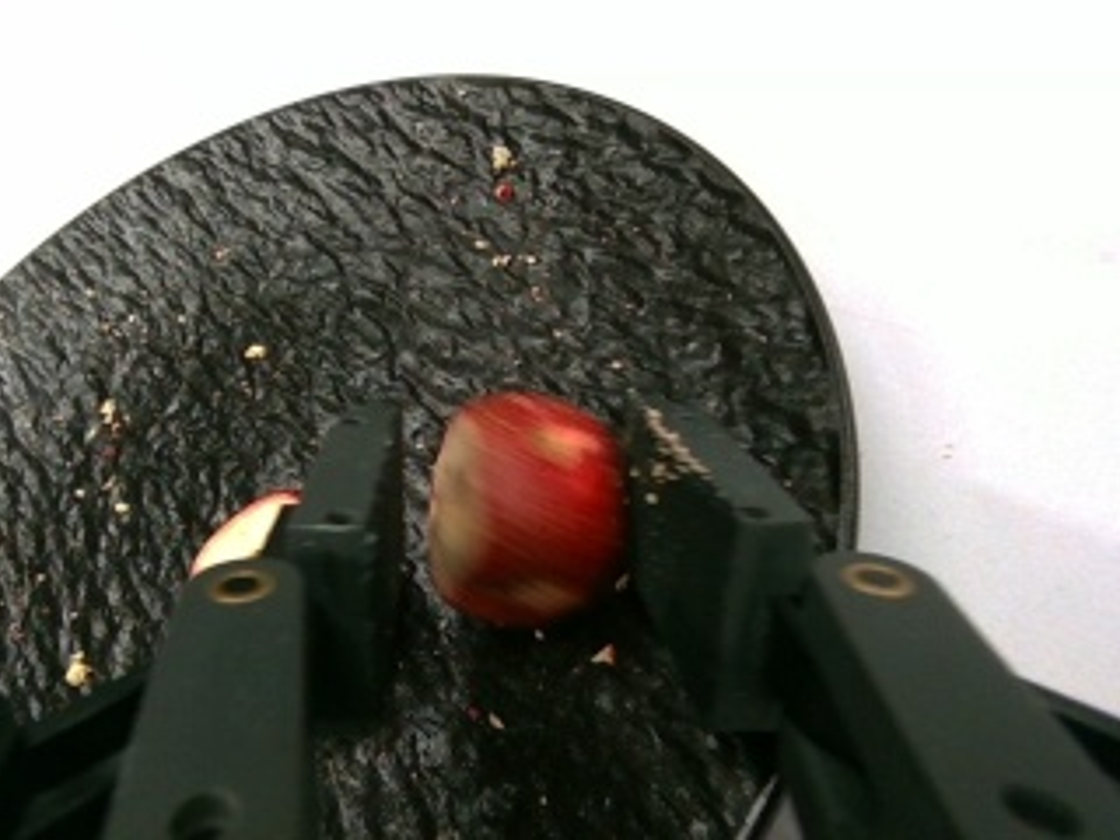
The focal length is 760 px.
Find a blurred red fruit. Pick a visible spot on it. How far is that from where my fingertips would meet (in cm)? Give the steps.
Where the fingertips would meet: pixel (521, 464), depth: about 11.2 cm
Blurred red fruit: pixel (530, 509), depth: about 8.7 cm
Ahead = object depth - fingertip depth = 8.7 - 11.2 = -2.5 cm
Right of the fingertips: about -0.1 cm
Down from the fingertips: about 0.4 cm
Total distance = sqrt(ahead^2 + right^2 + down^2) = sqrt((-2.5)^2 + (-0.1)^2 + 0.4^2) = 2.5 cm
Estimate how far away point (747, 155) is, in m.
0.164
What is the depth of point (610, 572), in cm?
9.0
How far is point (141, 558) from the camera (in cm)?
14.8
